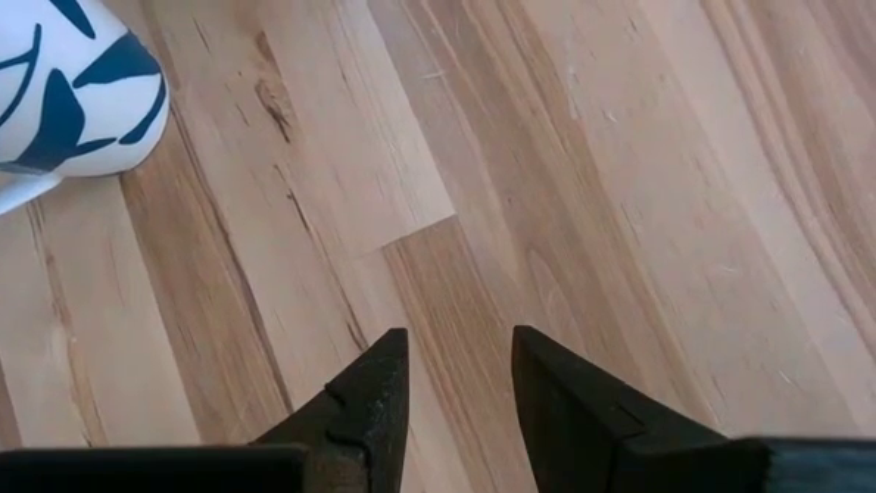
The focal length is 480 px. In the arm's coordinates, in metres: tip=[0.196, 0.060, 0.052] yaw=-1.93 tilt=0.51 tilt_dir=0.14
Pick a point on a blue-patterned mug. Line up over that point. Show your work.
Blue-patterned mug: at (53, 87)
Where the gripper would land: (494, 331)
Gap right in the image ≈ -0.131 m
Gap up in the image ≈ 0.079 m
Image right, in the arm's axes = (cos(yaw), sin(yaw)) = (cos(-1.93), sin(-1.93)) = (-0.352, -0.936)
Image up, in the arm's axes = (-sin(yaw), cos(yaw)) = (0.936, -0.352)
Move = gap right × image right + gap up × image up = -0.131 × (-0.352, -0.936) + 0.079 × (0.936, -0.352) = (0.120, 0.095) m
Target = tip + move = (0.196, 0.060) + (0.120, 0.095) = (0.316, 0.155) m
Distance to move = √(0.120² + 0.095²) = 0.153 m
Lined up before moving (within 0.02 m)? 0.153 ≥ 0.02, so no
